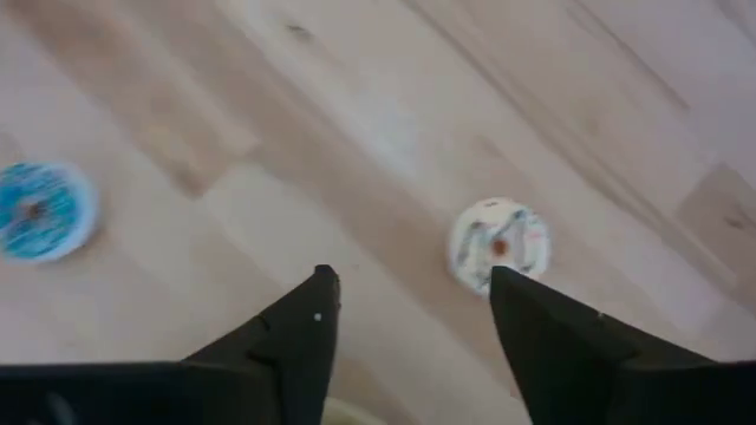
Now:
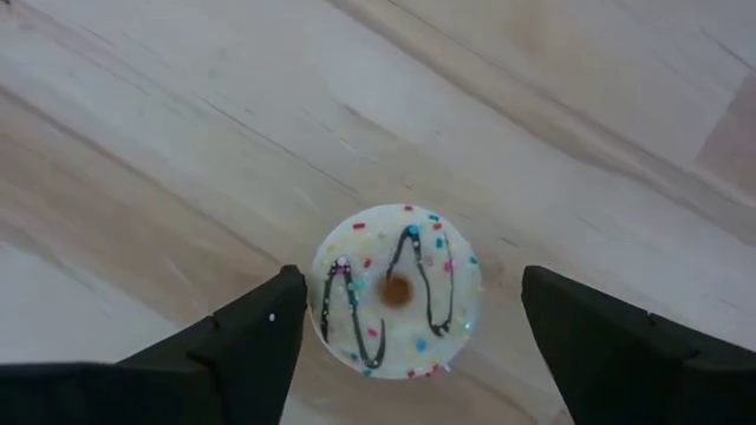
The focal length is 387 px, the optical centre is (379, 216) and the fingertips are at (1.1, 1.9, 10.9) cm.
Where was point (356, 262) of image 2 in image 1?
[484, 224]
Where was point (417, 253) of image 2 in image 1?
[520, 225]
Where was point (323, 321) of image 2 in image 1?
[461, 252]
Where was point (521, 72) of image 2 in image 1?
[584, 140]
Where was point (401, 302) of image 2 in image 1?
[501, 253]
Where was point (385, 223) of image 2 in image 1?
[505, 206]
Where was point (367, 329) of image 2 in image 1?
[484, 262]
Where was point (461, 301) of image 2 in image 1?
[538, 257]
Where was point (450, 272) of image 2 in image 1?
[535, 238]
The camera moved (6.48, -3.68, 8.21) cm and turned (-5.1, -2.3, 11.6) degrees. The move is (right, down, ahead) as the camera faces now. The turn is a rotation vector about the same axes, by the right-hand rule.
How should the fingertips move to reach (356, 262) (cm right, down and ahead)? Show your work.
Same point in image 1: (484, 224)
Lens distortion: small
With the camera's turn undone = (484, 224) rotated by (5.1, 2.3, -11.6) degrees = (497, 166)
Shift in x = 497 - 356 = 141 px
Pixels from centre = 497 - 379 = 118 px
Depth = (focal length · move right - pixels from centre · move ahead) / shift = (387 · 6.48 - 118 · 8.21) / 141 = (2507.76 - 968.78) / 141 = 1538.98 / 141 = 10.9 cm
Right of the camera = (x - centre x) · depth / focal length = (356 - 379) · 10.9 / 387 = -0.6 cm
Down from the camera = (y - centre y) · depth / focal length = (262 - 216) · 10.9 / 387 = 1.3 cm
From the fingertips = (right, down, depth) - fingertips = (-0.6, 1.3, 10.9) - (1.1, 1.9, 10.9) = (-1.7, -0.6, 0.0) cm
Between the fingers? yes
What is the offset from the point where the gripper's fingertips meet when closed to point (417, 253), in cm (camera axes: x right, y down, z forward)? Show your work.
Same point in image 1: (520, 225)
Lens distortion: small
With the camera's turn undone = (520, 225) rotated by (5.1, 2.3, -11.6) degrees = (534, 160)
Shift in x = 534 - 417 = 117 px
Pixels from centre = 534 - 379 = 155 px
Depth = (focal length · move right - pixels from centre · move ahead) / shift = (387 · 6.48 - 155 · 8.21) / 117 = (2507.76 - 1272.55) / 117 = 1235.21 / 117 = 10.6 cm
Right of the camera = (x - centre x) · depth / focal length = (417 - 379) · 10.6 / 387 = 1.0 cm
Down from the camera = (y - centre y) · depth / focal length = (253 - 216) · 10.6 / 387 = 1.0 cm
From the fingertips = (right, down, depth) - fingertips = (1.0, 1.0, 10.6) - (1.1, 1.9, 10.9) = (-0.1, -0.9, -0.3) cm
Between the fingers? yes
